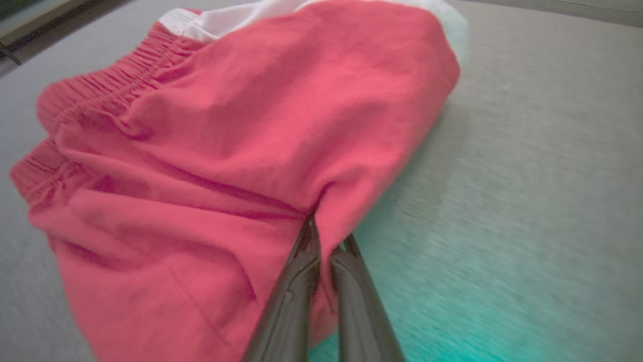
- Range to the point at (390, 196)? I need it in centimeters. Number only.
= 10.7
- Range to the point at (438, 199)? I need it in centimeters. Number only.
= 10.3
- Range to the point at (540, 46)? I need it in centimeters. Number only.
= 15.5
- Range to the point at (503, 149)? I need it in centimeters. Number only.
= 11.1
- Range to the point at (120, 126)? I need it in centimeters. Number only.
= 11.3
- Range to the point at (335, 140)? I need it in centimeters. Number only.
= 9.0
